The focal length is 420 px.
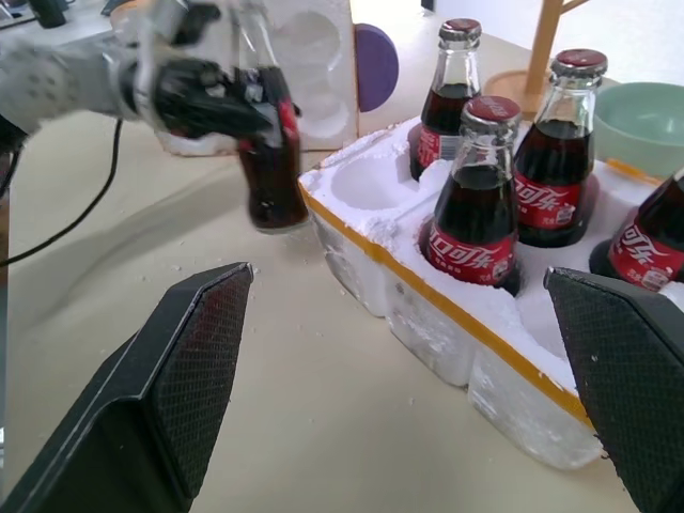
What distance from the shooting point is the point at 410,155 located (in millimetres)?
354

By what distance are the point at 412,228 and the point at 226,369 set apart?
21.3 centimetres

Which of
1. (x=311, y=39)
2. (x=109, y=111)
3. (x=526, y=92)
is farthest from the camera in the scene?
(x=526, y=92)

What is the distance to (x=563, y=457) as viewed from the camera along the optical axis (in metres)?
0.238

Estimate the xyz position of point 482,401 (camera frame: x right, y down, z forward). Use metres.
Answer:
(0.093, 0.093, 0.268)

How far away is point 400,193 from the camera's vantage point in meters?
0.332

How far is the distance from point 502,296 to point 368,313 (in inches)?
5.38

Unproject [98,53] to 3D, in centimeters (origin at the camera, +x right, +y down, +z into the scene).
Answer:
(-18.1, -15.3, 31.6)

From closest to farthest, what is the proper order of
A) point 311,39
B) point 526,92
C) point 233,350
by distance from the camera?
point 233,350, point 311,39, point 526,92

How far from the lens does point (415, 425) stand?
28.1cm

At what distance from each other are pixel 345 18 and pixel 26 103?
0.988 feet

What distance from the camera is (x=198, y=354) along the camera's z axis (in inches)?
2.76

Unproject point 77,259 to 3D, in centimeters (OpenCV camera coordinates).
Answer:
(-26.4, 0.4, 42.5)

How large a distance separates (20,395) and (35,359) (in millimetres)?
32

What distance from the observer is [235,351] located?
0.296 ft

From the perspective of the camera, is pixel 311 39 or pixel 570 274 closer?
pixel 570 274

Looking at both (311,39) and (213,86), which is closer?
(213,86)

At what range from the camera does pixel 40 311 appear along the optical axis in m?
0.382

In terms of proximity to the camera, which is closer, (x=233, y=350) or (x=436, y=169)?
(x=233, y=350)

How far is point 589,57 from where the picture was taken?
0.239 meters

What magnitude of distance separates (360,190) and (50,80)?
0.247m

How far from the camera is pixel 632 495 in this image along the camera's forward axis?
7.1cm

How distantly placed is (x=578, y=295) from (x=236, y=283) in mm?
72
